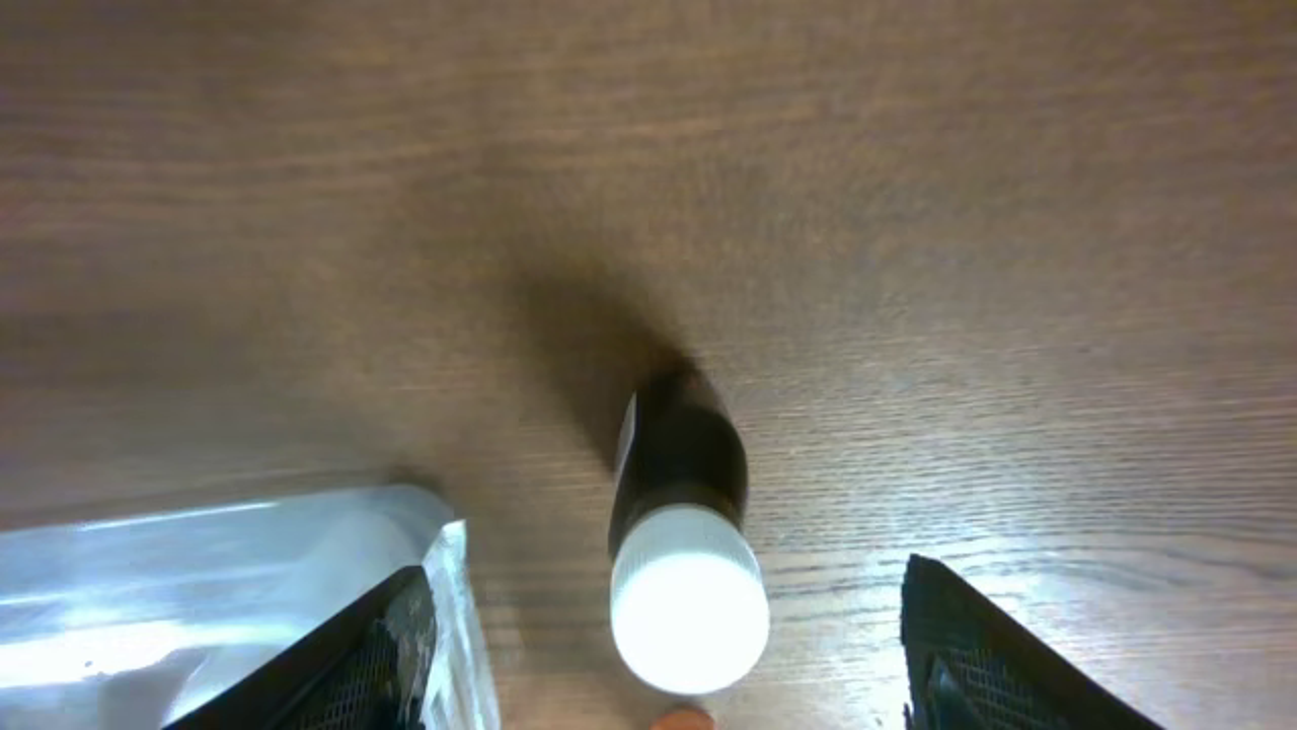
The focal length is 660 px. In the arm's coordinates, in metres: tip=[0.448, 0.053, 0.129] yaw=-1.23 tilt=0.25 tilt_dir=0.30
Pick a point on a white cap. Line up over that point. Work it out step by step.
White cap: pixel (692, 609)
Going straight down, the gripper lands at: (640, 456)
Gap right in the image ≈ 0.010 m
Gap up in the image ≈ -0.015 m
Image right, in the arm's axes = (cos(yaw), sin(yaw)) = (cos(-1.23), sin(-1.23)) = (0.334, -0.942)
Image up, in the arm's axes = (-sin(yaw), cos(yaw)) = (0.942, 0.334)
Move = gap right × image right + gap up × image up = 0.010 × (0.334, -0.942) + (-0.015) × (0.942, 0.334) = (-0.011, -0.014) m
New position = tip + move = (0.448, 0.053) + (-0.011, -0.014) = (0.437, 0.039) m
Distance to move = √((-0.011)² + (-0.014)²) = 0.018 m
Lined up already (within 0.02 m)? 0.018 < 0.02, so yes
